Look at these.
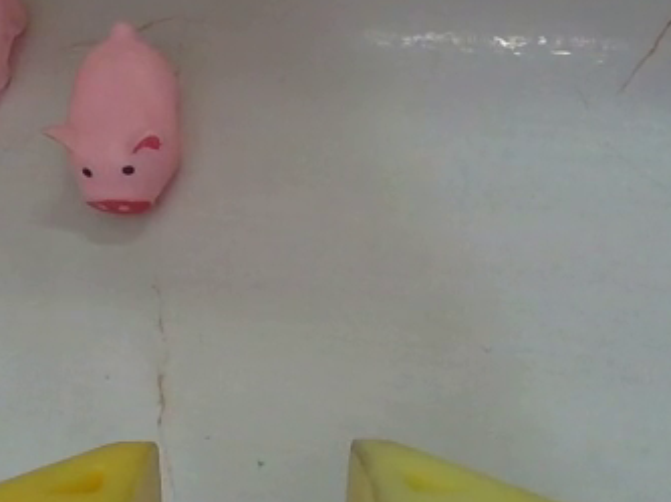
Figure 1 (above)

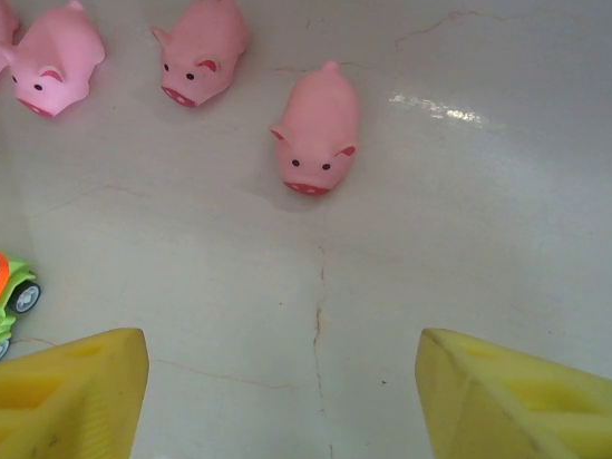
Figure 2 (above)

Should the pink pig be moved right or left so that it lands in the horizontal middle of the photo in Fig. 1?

right

